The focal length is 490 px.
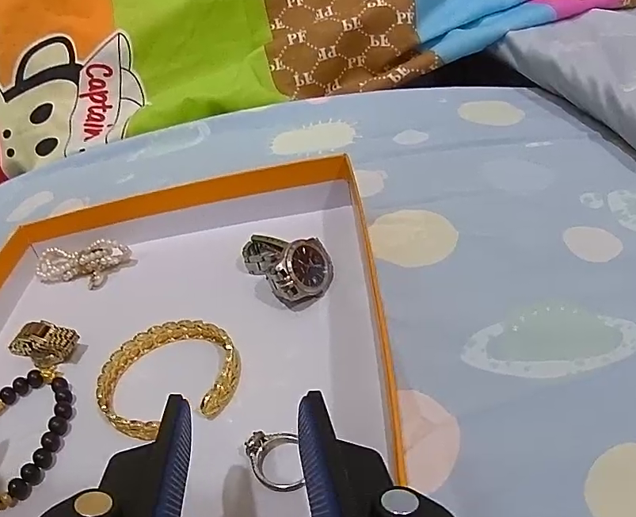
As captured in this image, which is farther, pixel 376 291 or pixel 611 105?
pixel 611 105

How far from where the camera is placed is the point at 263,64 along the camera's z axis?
41.7cm

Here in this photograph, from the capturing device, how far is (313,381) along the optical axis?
175 mm

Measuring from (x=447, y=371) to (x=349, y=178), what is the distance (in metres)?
0.12

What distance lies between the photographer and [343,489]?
7.9 centimetres

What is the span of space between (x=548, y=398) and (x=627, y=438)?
0.108 ft

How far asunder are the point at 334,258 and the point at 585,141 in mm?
200

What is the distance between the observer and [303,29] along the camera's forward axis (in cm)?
41.6

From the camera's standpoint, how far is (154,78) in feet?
1.42

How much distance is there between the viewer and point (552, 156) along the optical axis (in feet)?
0.91

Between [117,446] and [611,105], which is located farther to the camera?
[611,105]

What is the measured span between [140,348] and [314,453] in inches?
5.23

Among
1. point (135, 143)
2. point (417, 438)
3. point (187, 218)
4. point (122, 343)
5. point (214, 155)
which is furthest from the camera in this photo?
point (135, 143)

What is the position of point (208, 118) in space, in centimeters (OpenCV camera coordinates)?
(-9.1, -12.2, 40.4)

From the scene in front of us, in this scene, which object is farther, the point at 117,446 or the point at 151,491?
the point at 117,446

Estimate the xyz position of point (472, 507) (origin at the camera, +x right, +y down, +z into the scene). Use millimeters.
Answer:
(48, 71, 126)

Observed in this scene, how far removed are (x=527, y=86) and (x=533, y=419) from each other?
345 mm

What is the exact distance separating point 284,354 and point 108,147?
0.31 m

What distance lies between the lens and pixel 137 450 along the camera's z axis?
0.09 meters

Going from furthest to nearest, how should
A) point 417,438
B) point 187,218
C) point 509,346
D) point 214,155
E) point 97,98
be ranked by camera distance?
point 97,98 → point 214,155 → point 187,218 → point 509,346 → point 417,438

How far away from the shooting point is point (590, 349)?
0.16m

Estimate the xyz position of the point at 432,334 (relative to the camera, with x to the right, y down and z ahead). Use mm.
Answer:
(45, 28, 185)

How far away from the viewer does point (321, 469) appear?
0.09m
